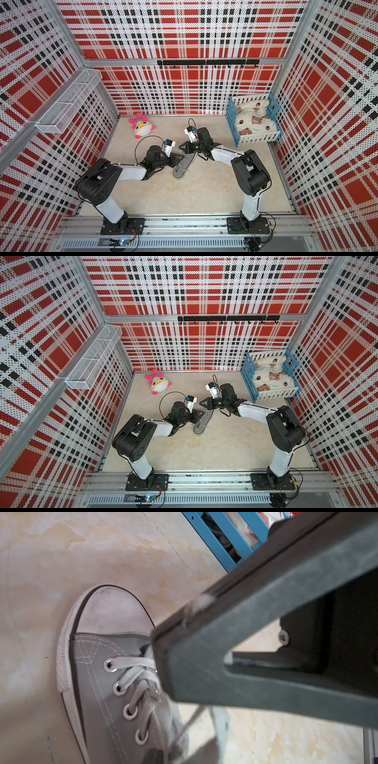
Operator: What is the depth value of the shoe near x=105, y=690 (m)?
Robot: The depth is 0.128 meters.
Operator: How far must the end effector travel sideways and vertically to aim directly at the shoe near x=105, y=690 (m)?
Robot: I'd say 0.046 meters left and 0.005 meters up.
